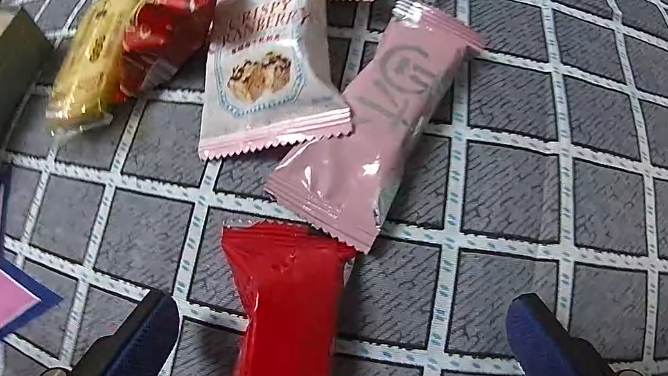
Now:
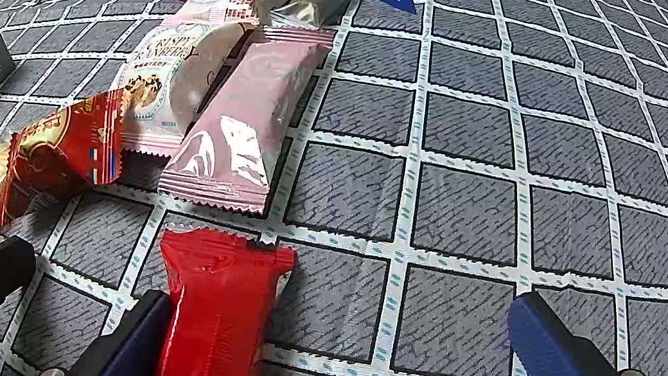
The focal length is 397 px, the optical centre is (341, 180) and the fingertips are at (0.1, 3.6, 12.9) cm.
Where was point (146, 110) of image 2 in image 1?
[281, 95]
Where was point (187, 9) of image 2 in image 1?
out of view
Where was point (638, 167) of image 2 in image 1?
out of view
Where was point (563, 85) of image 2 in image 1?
[665, 62]
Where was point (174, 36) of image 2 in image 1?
out of view
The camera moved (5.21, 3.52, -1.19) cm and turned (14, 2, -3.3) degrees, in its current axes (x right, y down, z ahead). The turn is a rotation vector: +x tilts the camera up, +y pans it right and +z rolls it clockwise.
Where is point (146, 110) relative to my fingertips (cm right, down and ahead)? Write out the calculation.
Same point in image 1: (281, 95)
Lens distortion: too large to triangulate
Estimated depth ≈ 14.1 cm
Right of the camera ≈ -7.7 cm
Down from the camera ≈ -2.7 cm
From the fingertips = (right, down, depth) − fingertips = (-7.7, -2.7, 14.1) − (0.1, 3.6, 12.9) = (-7.8, -6.3, 1.2) cm
Between the fingers? no
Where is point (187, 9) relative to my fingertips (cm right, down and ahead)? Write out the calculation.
Same point in image 1: out of view, so can't triangulate
Estimated depth ≈ 18.6 cm
Right of the camera ≈ -8.2 cm
Down from the camera ≈ -9.1 cm
From the fingertips = (right, down, depth) − fingertips = (-8.2, -9.1, 18.6) − (0.1, 3.6, 12.9) = (-8.3, -12.7, 5.7) cm
Between the fingers? no
